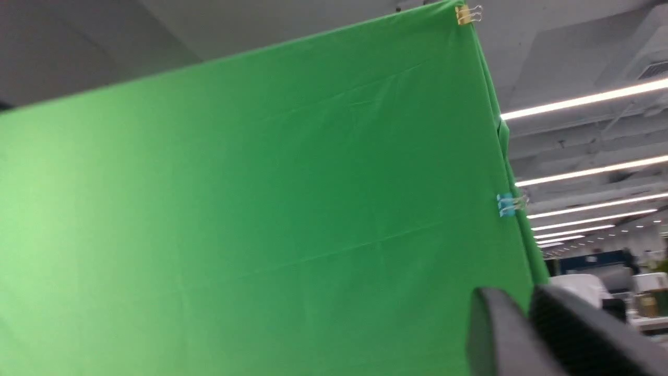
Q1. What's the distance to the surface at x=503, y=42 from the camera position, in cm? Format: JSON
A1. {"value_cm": 287.6}

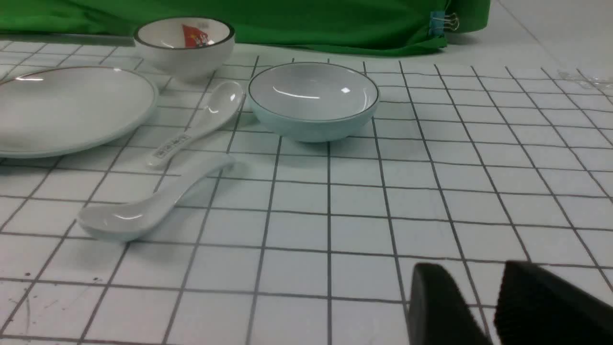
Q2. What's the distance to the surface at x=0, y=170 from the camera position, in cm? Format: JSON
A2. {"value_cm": 36.7}

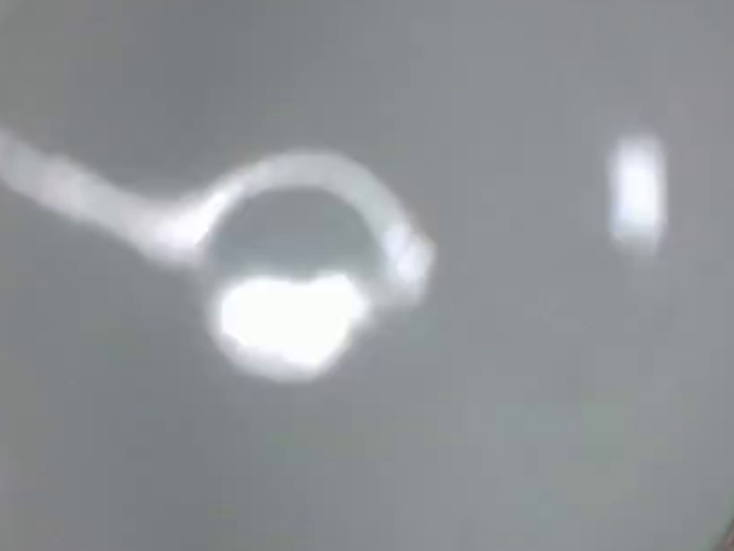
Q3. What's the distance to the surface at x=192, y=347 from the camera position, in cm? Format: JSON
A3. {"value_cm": 23.2}

